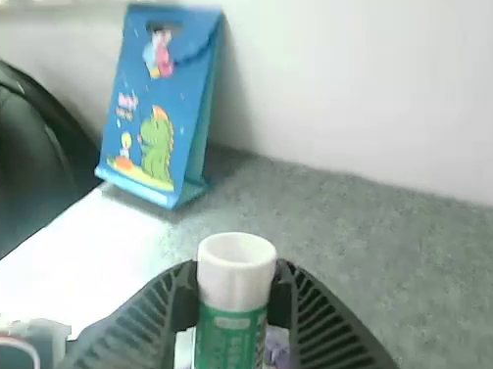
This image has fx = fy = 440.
1. If the robot kept only the left half of the image, would the blue gift bag @ (x=162, y=105) still be visible?
yes
2. Which side of centre would the blue gift bag @ (x=162, y=105) appear on in a copy of this photo wrongly mirrored left-to-right twice, left or right?
left
